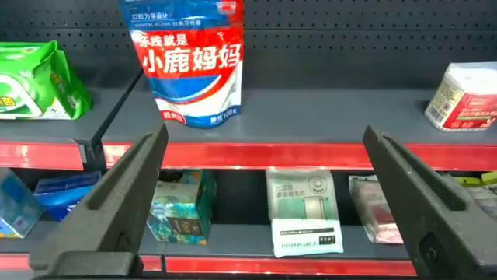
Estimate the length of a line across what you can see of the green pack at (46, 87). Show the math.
True span ≈ 12.5 cm
Edge pixels: (46, 42), (46, 118)
Apparent span = 118 - 42 = 76 px
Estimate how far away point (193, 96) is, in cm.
37.1
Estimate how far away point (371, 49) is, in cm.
58.3
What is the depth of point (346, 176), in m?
0.823
